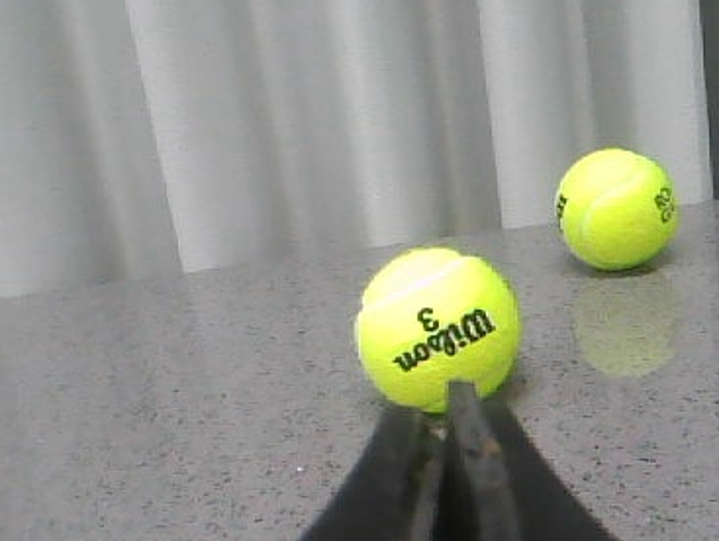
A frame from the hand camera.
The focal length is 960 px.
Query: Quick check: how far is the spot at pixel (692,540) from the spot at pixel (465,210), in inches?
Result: Somewhere around 16.6 in.
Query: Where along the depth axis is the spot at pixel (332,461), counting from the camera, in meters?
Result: That's 0.376 m.
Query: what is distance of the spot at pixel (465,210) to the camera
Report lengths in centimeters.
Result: 68.7 cm.
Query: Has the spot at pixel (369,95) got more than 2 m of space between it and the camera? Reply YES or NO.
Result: NO
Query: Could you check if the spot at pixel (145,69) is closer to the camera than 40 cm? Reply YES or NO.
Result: NO
